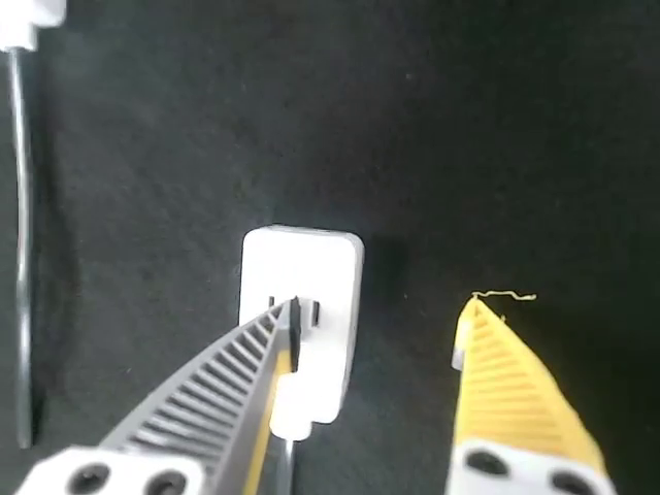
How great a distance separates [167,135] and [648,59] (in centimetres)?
13.5

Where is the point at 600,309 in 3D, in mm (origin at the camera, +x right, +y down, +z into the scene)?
(74, 17, 126)

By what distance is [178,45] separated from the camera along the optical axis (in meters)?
0.140

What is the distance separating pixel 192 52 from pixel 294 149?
4.3 centimetres

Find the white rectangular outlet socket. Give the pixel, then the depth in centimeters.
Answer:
(321, 279), 12.3 centimeters

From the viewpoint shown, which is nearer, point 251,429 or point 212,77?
point 251,429

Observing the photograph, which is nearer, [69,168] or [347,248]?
[347,248]

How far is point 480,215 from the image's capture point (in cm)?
12.9

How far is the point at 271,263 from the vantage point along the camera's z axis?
0.411 feet

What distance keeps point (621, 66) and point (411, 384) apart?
0.336 feet

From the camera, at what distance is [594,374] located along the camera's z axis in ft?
0.420

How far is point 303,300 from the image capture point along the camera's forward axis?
12.5cm

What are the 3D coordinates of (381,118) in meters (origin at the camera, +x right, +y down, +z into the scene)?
(0.015, -0.037, 0.132)

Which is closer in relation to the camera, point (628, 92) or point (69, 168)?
point (628, 92)

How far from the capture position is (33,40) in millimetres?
141

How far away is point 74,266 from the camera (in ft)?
0.495

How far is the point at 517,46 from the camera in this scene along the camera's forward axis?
125 mm

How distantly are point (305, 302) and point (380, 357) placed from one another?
1.19 inches
